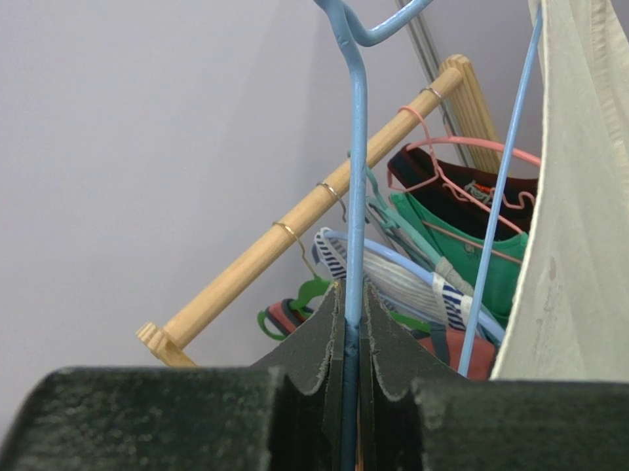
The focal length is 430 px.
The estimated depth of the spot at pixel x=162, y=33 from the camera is 0.635m.
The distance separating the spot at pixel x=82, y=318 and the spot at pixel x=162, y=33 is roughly 0.419m.
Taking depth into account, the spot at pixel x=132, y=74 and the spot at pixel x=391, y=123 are 0.369m apart.
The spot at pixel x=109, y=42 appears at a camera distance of 0.600m.
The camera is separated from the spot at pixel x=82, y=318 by 0.611m.
